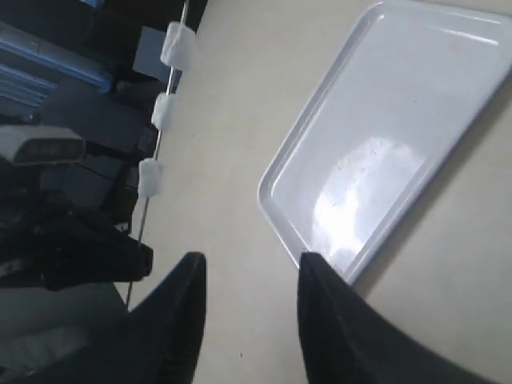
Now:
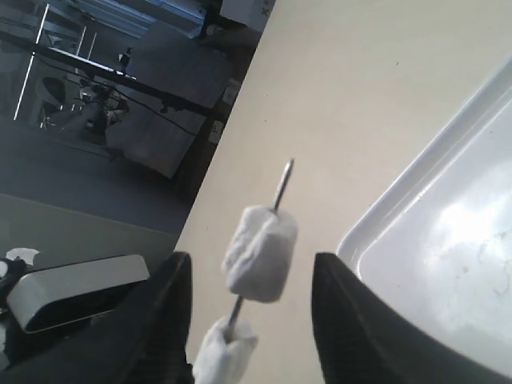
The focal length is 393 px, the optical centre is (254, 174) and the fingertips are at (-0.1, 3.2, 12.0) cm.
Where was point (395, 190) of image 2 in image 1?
[286, 142]
